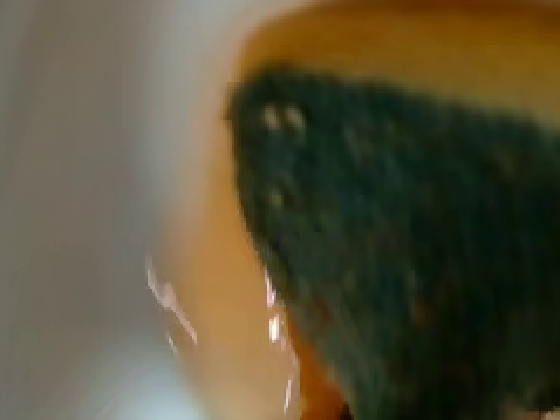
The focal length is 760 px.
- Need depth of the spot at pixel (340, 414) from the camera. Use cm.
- The depth is 9.7 cm.
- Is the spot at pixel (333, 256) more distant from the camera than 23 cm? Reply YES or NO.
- NO
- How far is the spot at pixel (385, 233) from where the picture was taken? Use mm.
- It's 92 mm away.
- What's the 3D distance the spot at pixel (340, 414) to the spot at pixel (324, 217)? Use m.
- My estimate is 0.025 m.
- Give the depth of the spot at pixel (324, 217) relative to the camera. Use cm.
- About 9.4 cm from the camera.
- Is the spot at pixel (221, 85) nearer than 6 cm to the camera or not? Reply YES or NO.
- NO
